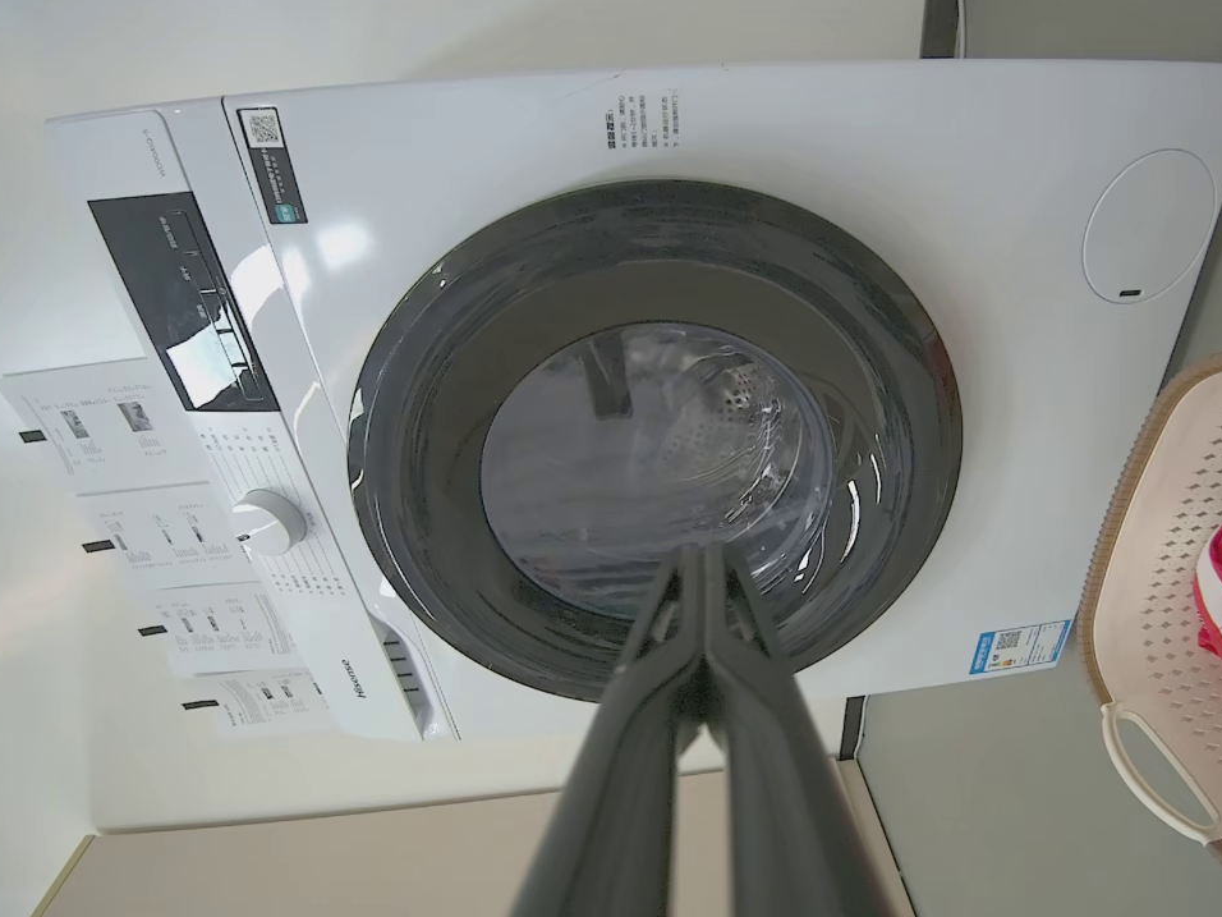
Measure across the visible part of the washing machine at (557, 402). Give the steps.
True span: about 82.5 cm
Edges: (194, 424), (1164, 366)
Span in pixels = sqrt((1164 - 194)^2 + (424 - 366)^2) = 972 px
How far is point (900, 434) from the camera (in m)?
0.540
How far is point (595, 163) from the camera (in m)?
0.428
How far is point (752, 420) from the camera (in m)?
0.569
